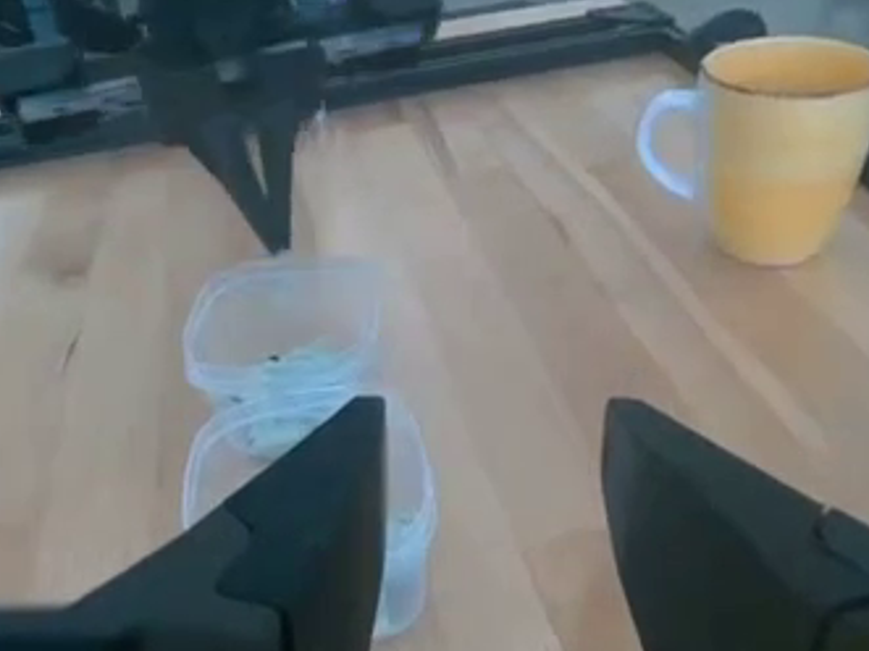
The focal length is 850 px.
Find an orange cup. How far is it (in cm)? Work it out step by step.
Location: (783, 101)
Edges: (650, 103), (859, 173)
Apparent span = sqrt((859 - 650)^2 + (173 - 103)^2) = 220 px
Real span ≈ 11.4 cm
Distance = focal length * real span / apparent span = 850 * 11.4 / 220 = 44.0 cm
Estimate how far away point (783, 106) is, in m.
0.410
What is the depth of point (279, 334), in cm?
41.4
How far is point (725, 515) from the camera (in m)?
0.072
